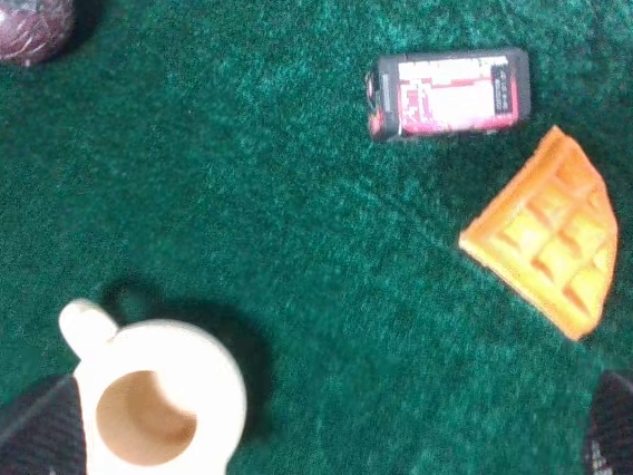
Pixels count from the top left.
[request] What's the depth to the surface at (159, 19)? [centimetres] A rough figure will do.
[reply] 35 cm from the camera.
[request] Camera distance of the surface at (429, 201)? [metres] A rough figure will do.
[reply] About 0.34 m.
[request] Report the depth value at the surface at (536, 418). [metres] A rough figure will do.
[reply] The surface at (536, 418) sits about 0.34 m away.
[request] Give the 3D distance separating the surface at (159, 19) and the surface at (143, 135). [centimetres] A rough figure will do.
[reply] I'd say 6 cm.
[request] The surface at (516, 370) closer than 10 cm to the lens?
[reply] No.
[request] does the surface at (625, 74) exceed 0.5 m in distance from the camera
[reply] No.
